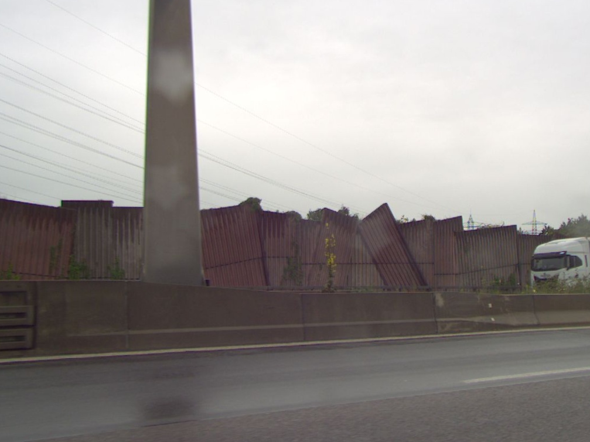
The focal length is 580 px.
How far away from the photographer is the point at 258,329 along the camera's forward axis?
11.2m

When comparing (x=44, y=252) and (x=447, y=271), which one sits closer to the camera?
(x=44, y=252)

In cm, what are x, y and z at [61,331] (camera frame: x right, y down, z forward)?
(-384, 175, 947)

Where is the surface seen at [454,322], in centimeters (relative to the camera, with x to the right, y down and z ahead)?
(382, 235, 1360)

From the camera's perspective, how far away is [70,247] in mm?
29898

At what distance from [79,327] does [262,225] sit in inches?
1002

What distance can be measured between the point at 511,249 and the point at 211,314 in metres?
38.6

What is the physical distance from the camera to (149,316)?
33.6 feet

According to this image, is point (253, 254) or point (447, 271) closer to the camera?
point (253, 254)

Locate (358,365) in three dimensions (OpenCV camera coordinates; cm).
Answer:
(95, 204, 838)

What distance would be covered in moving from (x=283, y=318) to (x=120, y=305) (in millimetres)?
3202

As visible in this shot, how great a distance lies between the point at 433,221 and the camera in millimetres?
41397

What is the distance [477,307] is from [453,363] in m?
6.04

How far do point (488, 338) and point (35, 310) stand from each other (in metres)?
8.39

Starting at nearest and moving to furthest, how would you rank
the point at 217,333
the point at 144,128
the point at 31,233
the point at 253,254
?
1. the point at 217,333
2. the point at 144,128
3. the point at 31,233
4. the point at 253,254

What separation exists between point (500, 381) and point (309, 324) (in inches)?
199

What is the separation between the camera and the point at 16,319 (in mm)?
9191

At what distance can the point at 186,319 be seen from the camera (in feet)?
34.8

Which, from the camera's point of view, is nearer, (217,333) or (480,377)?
(480,377)

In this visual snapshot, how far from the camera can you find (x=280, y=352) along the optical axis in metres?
9.29

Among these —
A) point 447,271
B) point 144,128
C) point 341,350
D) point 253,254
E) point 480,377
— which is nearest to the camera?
point 480,377

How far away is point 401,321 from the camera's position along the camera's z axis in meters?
12.9

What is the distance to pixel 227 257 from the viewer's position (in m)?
33.6
